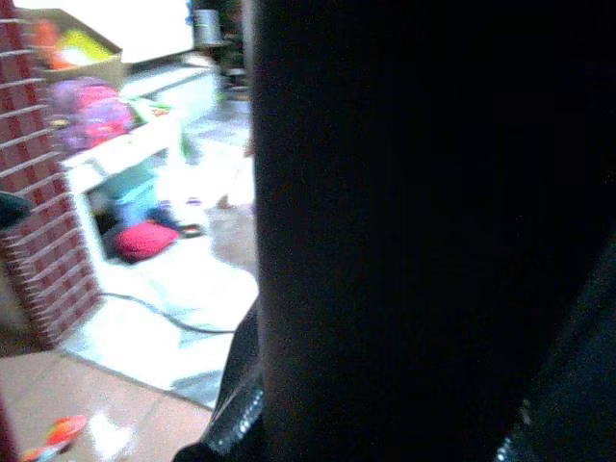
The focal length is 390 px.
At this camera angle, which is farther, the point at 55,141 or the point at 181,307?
the point at 181,307

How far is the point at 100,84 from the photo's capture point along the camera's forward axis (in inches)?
39.80

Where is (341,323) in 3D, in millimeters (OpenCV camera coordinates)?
(5, 16, 65)

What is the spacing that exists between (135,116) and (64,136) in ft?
0.72

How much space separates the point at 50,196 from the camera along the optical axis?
823 millimetres

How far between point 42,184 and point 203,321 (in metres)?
0.50

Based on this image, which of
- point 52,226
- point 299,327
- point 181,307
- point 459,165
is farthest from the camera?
point 181,307

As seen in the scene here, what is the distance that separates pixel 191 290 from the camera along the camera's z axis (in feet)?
3.71

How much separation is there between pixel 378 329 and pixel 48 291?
1.02 m

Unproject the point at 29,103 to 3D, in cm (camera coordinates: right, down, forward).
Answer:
(-53.4, -23.1, 73.1)

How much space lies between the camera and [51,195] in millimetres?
825

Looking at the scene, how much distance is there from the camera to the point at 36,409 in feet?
2.69

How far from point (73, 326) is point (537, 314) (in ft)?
3.73

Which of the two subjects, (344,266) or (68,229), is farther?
(68,229)

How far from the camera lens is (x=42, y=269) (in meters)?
0.85

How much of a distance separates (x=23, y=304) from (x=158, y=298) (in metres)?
0.32

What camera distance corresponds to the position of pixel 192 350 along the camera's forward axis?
96.4cm

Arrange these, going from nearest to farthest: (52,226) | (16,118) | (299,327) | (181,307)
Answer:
(299,327)
(16,118)
(52,226)
(181,307)

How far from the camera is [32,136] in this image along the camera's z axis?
29.67 inches

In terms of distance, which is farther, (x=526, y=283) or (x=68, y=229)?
(x=68, y=229)

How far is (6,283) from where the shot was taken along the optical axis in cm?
83.8

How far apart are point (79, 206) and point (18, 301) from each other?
245mm

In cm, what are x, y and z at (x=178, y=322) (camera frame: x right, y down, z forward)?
(-35.2, 25.9, 103.0)
